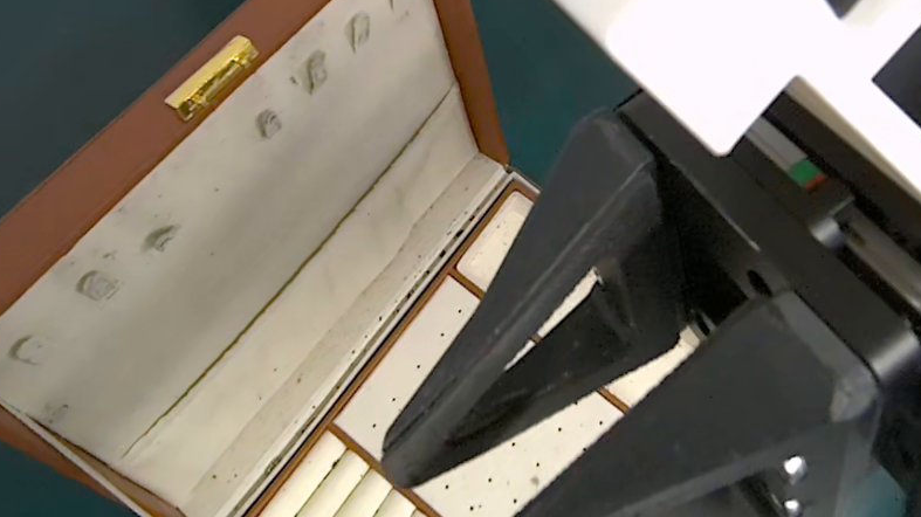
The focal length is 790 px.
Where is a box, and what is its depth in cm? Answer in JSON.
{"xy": [188, 328], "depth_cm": 31.4}
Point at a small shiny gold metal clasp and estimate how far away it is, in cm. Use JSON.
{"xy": [205, 89], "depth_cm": 25.4}
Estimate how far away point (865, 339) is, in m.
0.117
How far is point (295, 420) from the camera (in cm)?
36.9
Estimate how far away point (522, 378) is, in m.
0.158
